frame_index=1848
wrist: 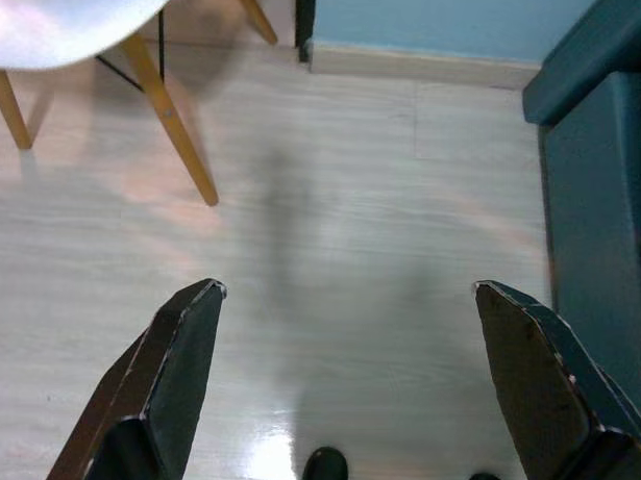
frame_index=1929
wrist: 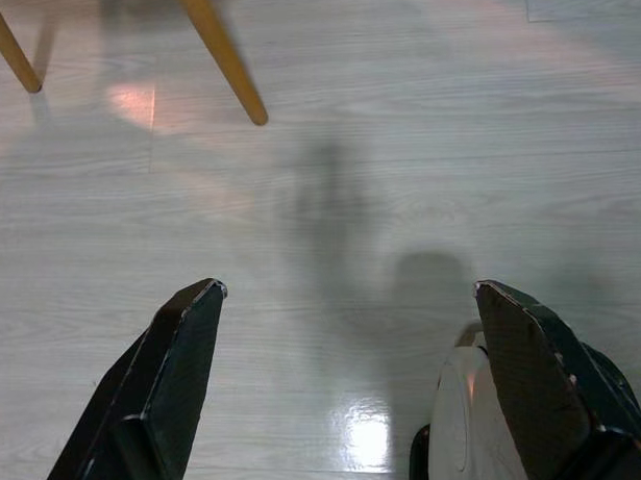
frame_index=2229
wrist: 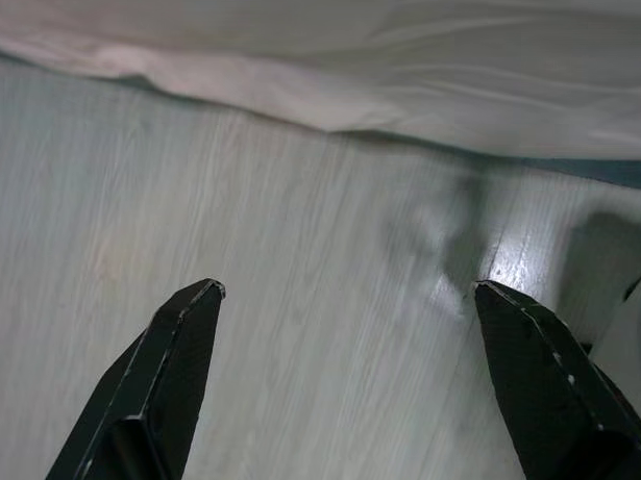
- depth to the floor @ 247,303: 22.7 in
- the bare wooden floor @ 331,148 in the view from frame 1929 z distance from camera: 21.6 in
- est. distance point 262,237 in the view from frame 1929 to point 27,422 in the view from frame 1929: 14.9 in
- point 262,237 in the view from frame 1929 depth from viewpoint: 21.6 in
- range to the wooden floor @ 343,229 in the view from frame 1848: 29.2 in
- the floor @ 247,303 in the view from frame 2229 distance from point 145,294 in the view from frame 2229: 5.9 in
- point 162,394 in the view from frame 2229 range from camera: 2.8 in
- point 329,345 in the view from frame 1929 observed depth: 20.3 in
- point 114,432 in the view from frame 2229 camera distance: 2.6 in
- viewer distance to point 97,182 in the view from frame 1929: 23.3 in
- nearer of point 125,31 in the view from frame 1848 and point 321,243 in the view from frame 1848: point 125,31 in the view from frame 1848
